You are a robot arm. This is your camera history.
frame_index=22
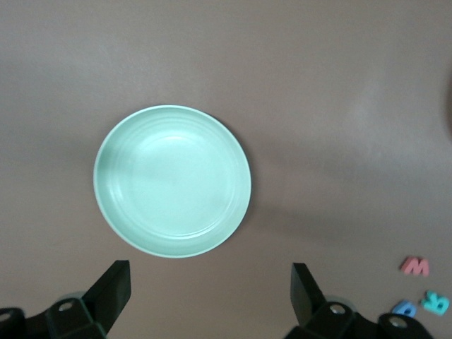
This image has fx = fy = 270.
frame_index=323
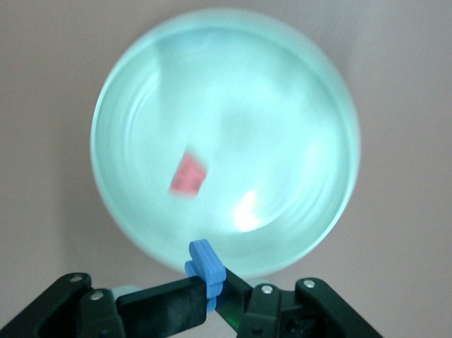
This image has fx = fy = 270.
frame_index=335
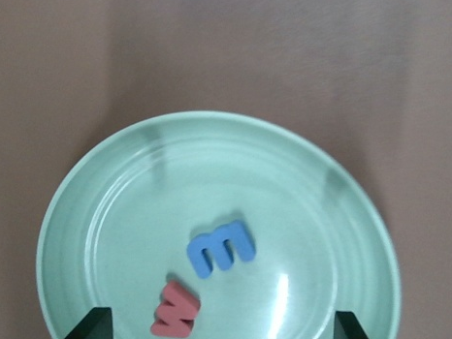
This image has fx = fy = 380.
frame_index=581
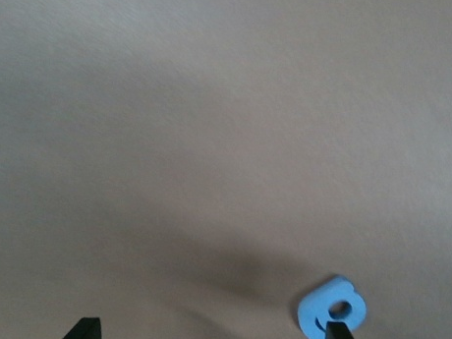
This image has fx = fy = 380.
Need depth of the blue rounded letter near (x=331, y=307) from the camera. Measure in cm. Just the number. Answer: 18.3
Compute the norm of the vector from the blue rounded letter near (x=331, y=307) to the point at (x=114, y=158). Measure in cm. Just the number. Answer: 13.1
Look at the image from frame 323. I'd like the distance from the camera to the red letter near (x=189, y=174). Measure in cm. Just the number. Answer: 22.7
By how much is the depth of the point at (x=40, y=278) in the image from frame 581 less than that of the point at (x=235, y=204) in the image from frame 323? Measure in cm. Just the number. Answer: 3.5
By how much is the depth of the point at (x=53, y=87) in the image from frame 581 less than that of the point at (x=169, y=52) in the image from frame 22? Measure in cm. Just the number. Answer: 14.9
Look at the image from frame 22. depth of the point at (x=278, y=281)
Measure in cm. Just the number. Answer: 40.5
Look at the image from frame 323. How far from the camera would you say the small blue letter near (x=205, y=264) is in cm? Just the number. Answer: 12.4
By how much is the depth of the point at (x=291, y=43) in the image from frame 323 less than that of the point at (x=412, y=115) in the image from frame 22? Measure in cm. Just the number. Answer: 18.4
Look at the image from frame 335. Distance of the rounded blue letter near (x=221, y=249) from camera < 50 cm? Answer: yes
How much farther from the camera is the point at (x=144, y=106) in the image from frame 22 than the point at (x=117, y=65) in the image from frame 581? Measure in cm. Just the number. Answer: 16.7
